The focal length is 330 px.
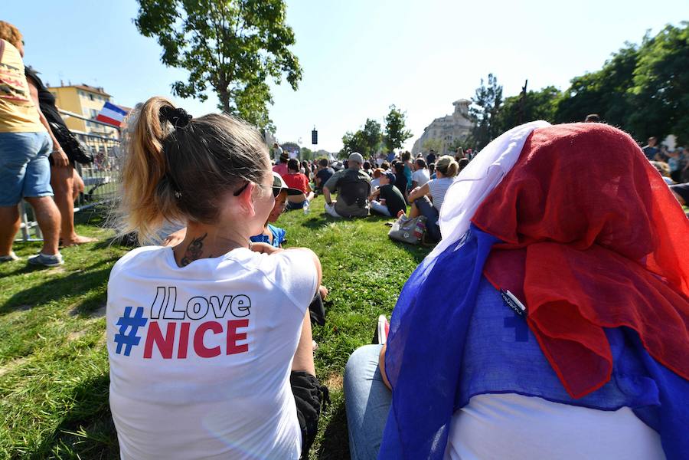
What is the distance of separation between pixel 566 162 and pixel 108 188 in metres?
9.38

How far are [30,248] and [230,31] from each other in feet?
36.3

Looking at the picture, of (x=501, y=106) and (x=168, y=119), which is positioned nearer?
(x=168, y=119)

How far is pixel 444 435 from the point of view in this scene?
0.99m

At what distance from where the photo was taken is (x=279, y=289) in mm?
1062

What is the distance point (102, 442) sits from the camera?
170cm

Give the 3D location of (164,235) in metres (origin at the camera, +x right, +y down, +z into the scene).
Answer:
(-1.58, 0.05, 2.93)

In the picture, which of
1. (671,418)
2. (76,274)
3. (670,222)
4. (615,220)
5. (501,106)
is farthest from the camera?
(501,106)

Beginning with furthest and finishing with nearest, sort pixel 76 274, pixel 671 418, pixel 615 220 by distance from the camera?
pixel 76 274 → pixel 615 220 → pixel 671 418

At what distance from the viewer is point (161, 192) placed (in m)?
1.25

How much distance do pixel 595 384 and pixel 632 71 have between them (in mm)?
37408

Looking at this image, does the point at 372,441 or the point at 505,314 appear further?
the point at 372,441

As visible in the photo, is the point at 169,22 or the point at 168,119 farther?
the point at 169,22

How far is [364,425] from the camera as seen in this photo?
4.80 ft

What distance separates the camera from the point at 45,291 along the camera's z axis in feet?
10.7

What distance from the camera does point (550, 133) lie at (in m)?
1.04

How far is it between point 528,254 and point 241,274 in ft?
2.86

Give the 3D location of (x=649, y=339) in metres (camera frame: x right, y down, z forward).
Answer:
(0.78, 0.28, 0.85)

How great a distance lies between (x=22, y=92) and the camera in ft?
11.4

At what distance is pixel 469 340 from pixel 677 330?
520 mm

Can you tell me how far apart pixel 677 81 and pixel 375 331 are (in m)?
28.5

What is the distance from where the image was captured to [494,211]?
105 centimetres

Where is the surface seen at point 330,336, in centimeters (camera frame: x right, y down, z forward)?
(-12, 86, 270)
